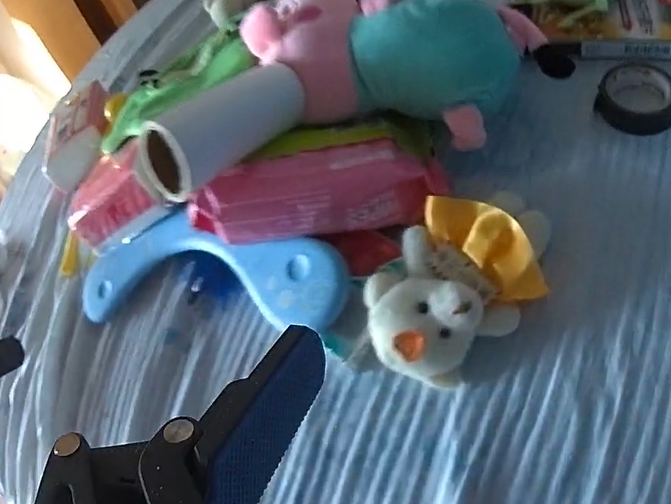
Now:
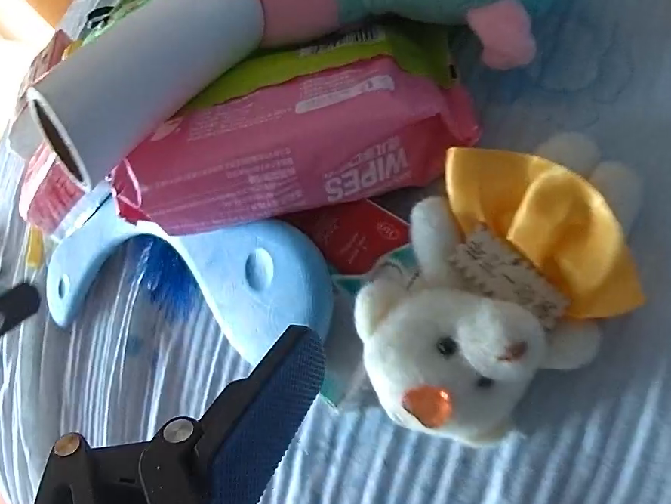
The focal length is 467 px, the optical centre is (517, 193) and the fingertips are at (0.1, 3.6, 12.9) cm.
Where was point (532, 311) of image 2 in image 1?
[476, 293]
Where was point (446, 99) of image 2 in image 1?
[427, 169]
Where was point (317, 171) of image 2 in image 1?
[343, 207]
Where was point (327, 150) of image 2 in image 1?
[350, 194]
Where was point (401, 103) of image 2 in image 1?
[399, 168]
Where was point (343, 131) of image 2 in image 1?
[361, 182]
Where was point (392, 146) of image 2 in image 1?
[390, 196]
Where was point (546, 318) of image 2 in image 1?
[484, 298]
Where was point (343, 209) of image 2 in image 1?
[357, 234]
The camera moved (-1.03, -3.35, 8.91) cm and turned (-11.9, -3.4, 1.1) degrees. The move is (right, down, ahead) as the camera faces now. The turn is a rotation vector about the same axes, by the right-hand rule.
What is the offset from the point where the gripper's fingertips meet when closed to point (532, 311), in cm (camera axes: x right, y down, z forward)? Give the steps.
In image 1: (476, 293)
Lens distortion: small
Without the rotation = (476, 293) rotated by (11.9, 3.4, -1.1) degrees = (505, 195)
Shift in y = 195 − 311 = -116 px
Pixels from centre = 195 − 193 = 2 px
Depth = (focal length × move down − pixels from centre × move ahead) ÷ shift = (467 × (-3.35) − 2 × 8.91) ÷ (-116) = (-1564.45 − 17.82) ÷ (-116) = -1582.27 ÷ (-116) = 13.6 cm
Right of the camera = (x − centre x) × depth ÷ focal length = (532 − 517) × 13.6 ÷ 467 = 0.4 cm
Down from the camera = (y − centre y) × depth ÷ focal length = (311 − 193) × 13.6 ÷ 467 = 3.4 cm
From the fingertips = (right, down, depth) − fingertips = (0.4, 3.4, 13.6) − (0.1, 3.6, 12.9) = (0.3, -0.2, 0.7) cm
Would the fingertips close on that exact spot? maybe
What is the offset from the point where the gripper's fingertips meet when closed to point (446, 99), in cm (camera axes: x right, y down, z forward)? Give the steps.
In image 1: (427, 169)
Lens distortion: too large to triangulate
Depth by eye ≈ 17.5 cm
Right of the camera = (x − centre x) × depth ÷ focal length = (446 − 517) × 17.5 ÷ 467 = -2.7 cm
Down from the camera = (y − centre y) × depth ÷ focal length = (99 − 193) × 17.5 ÷ 467 = -3.5 cm
From the fingertips = (right, down, depth) − fingertips = (-2.7, -3.5, 17.5) − (0.1, 3.6, 12.9) = (-2.8, -7.1, 4.6) cm
Would the fingertips close on that exact spot? no
